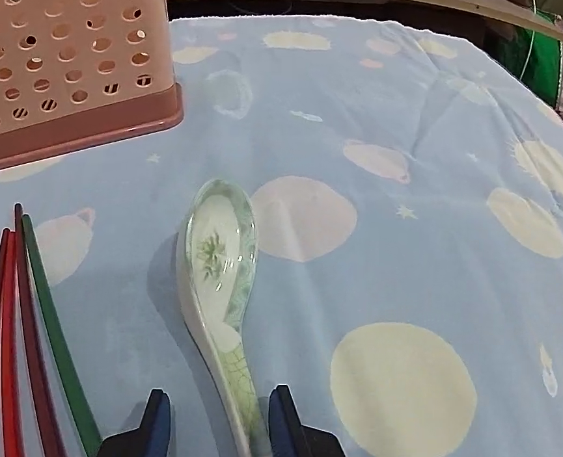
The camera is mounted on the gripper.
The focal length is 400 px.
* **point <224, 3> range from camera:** 50.9 cm
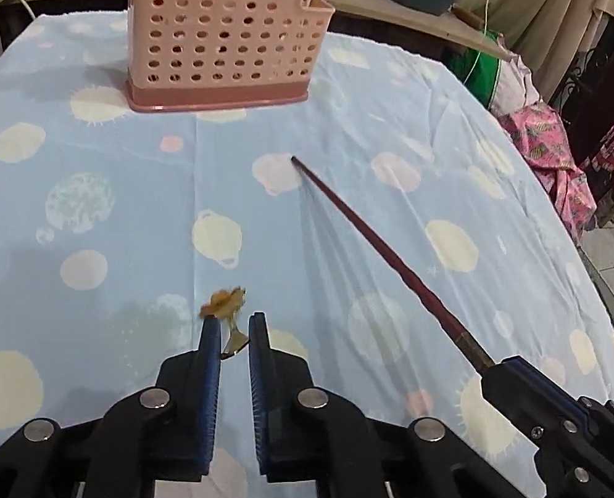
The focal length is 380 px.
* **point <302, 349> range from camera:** 21.7 cm
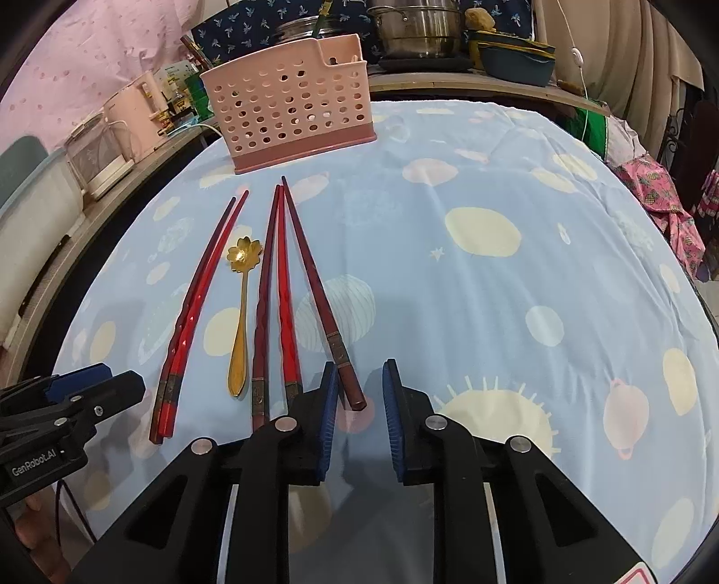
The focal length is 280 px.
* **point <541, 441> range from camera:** 9.2 cm
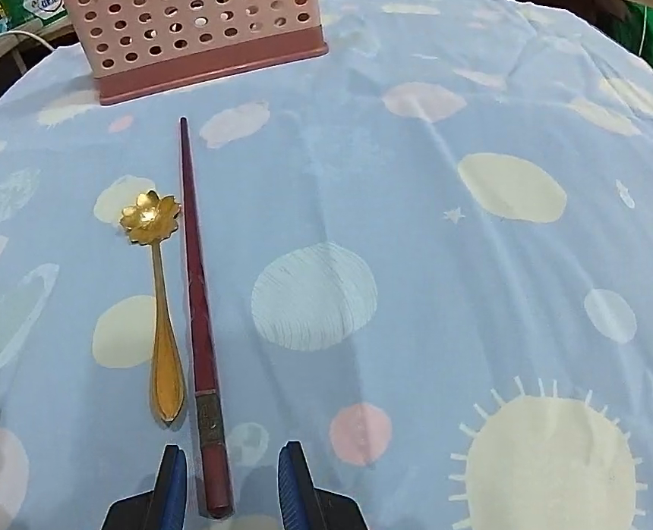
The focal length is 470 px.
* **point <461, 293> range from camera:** 16.7 cm
